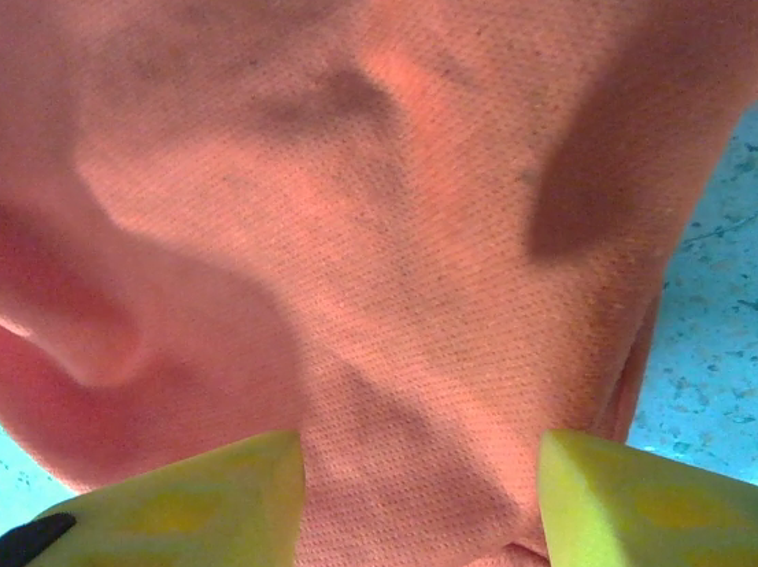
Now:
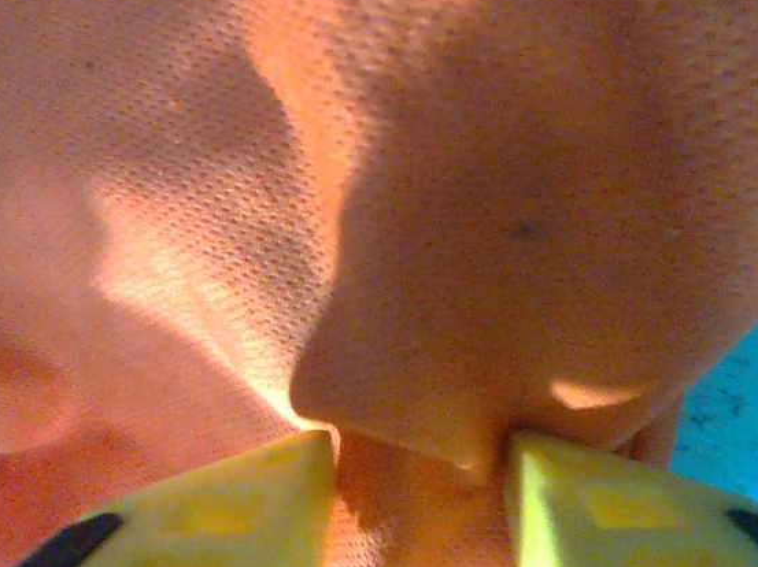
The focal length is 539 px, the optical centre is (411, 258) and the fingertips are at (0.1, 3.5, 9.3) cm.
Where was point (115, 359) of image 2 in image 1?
[196, 309]
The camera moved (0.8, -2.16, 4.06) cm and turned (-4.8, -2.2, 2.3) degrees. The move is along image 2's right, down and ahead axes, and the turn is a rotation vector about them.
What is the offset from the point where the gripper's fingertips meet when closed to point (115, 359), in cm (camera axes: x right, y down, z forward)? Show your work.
In image 1: (196, 309)
Lens distortion: small
Corrected for the turn = (196, 309) rotated by (4.8, 2.2, -2.3) degrees = (222, 271)
Shift in x = 222 - 115 = 107 px
Pixels from centre = 222 - 411 = -189 px
Depth = (focal length · move right - pixels from centre · move ahead) / shift = (539 · 0.8 - (-189) · 4.06) / 107 = (431.2 - (-767.34)) / 107 = 1198.54 / 107 = 11.2 cm
Right of the camera = (x - centre x) · depth / focal length = (115 - 411) · 11.2 / 539 = -6.2 cm
Down from the camera = (y - centre y) · depth / focal length = (359 - 258) · 11.2 / 539 = 2.1 cm
From the fingertips = (right, down, depth) - fingertips = (-6.2, 2.1, 11.2) - (0.1, 3.5, 9.3) = (-6.3, -1.4, 1.9) cm
Is that point where the fingertips would close? no
